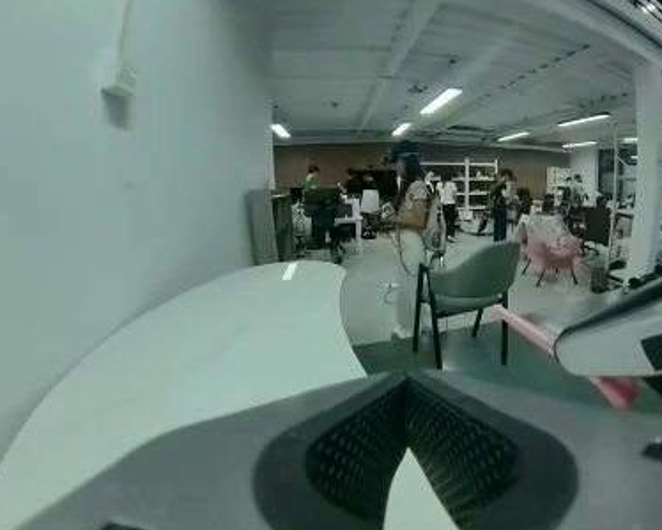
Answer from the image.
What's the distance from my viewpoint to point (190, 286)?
Roughly 951 millimetres.
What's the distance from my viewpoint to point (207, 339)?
Roughly 541 millimetres.
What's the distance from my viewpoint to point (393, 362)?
Roughly 1531 millimetres.
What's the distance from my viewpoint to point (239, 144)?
Roughly 1481 millimetres.
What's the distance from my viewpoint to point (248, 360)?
Roughly 463 millimetres.
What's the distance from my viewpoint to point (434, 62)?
Roughly 2558 millimetres.
